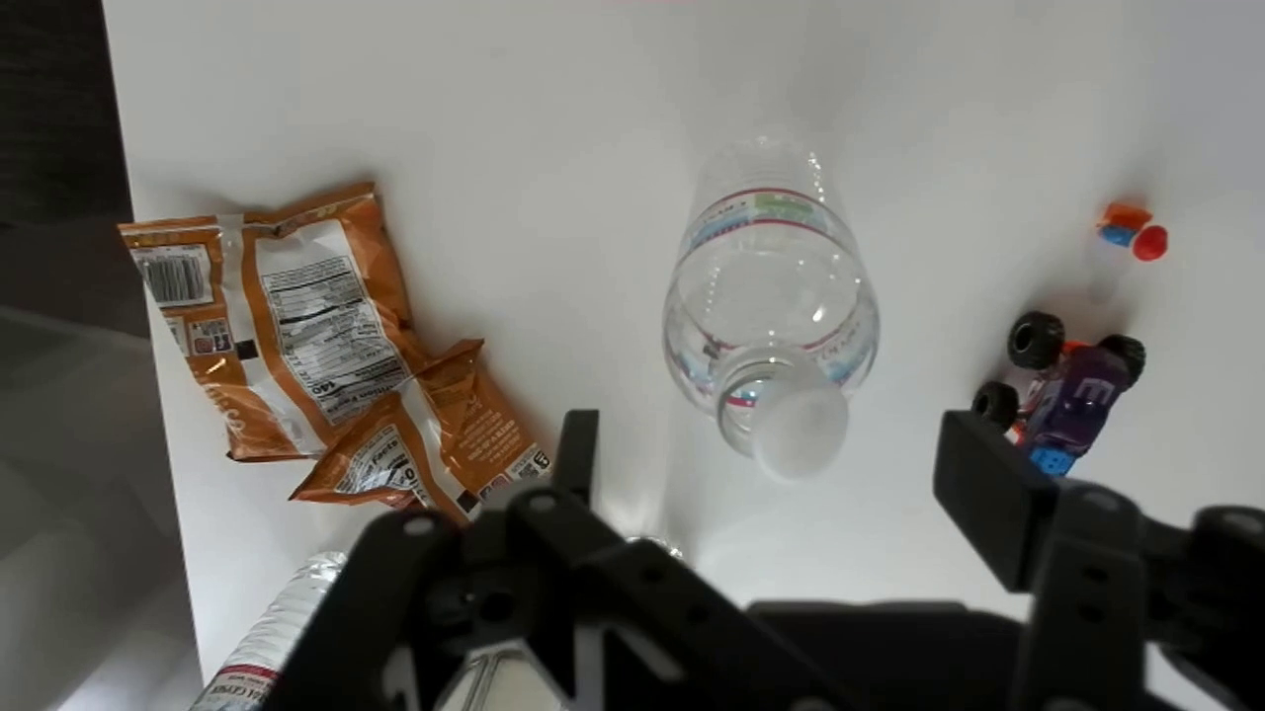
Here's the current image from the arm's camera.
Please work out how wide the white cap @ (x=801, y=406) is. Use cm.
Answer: I'd put it at 2.2 cm.
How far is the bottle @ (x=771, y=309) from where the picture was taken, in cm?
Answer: Estimated at 19.2 cm.
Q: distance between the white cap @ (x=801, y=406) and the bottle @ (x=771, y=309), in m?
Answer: That's roughly 0.037 m.
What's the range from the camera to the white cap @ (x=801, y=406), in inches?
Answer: 6.4 in.
